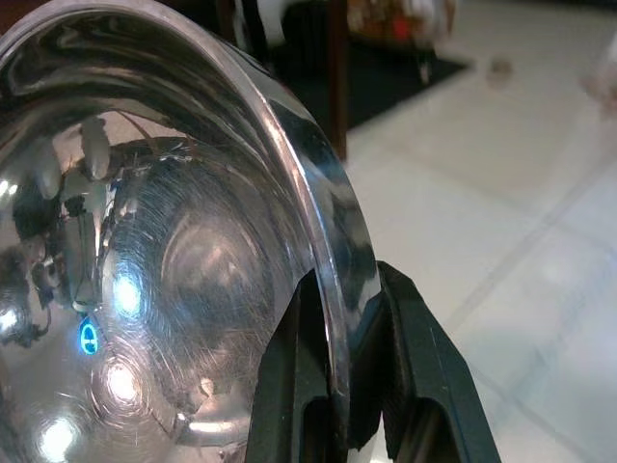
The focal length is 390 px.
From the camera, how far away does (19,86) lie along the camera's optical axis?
12.1cm

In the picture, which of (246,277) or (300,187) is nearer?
(300,187)

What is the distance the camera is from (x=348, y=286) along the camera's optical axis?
0.225 ft

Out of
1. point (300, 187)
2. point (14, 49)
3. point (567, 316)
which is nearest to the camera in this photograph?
point (300, 187)

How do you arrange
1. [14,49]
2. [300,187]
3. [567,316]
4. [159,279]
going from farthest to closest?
[567,316] > [159,279] > [14,49] > [300,187]

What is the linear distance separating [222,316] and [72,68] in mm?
88

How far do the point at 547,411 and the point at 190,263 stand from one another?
0.794m

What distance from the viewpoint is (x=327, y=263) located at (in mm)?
66

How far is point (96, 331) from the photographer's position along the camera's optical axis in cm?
15.1

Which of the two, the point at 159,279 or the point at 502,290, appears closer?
the point at 159,279

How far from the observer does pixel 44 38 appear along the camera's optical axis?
0.100 metres

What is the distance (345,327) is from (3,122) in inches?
5.45

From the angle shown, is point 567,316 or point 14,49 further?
point 567,316

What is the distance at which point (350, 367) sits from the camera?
0.221 feet

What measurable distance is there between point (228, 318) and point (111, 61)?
0.083 m

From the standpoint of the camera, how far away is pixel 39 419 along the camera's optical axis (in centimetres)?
15.0

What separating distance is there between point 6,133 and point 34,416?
107 mm

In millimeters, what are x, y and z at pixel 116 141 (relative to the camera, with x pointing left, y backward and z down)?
(68, -136, -30)

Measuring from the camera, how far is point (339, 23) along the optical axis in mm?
975

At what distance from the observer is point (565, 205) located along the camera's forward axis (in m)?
1.044

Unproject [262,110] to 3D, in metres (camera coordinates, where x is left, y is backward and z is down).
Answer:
(0.008, -0.067, -0.020)

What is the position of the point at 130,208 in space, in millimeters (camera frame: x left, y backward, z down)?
(65, -142, -6)

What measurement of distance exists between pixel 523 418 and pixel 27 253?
2.612ft
